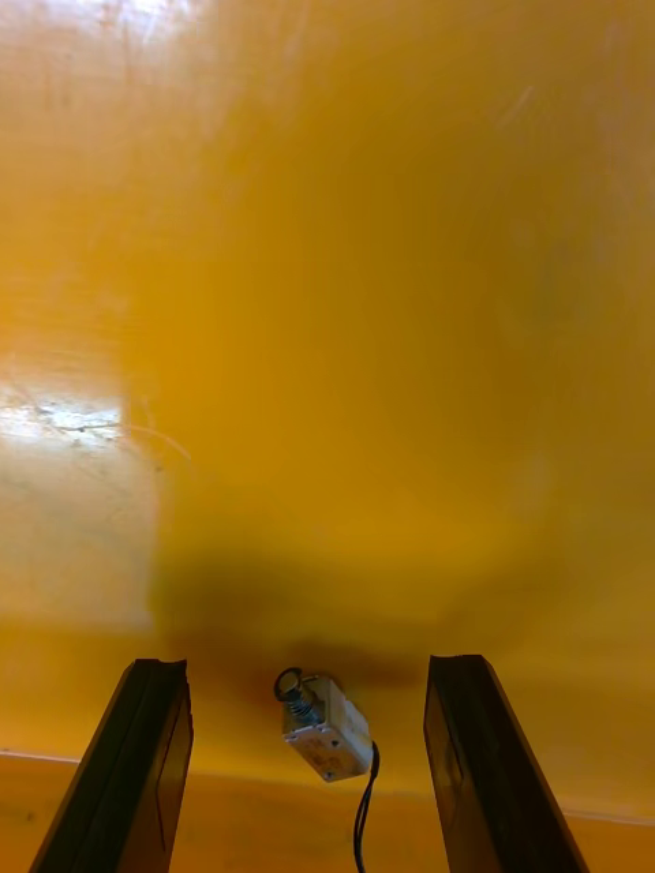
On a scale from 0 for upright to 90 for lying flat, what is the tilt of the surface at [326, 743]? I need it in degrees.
84
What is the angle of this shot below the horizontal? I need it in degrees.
57
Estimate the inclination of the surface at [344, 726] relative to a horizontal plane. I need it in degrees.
78
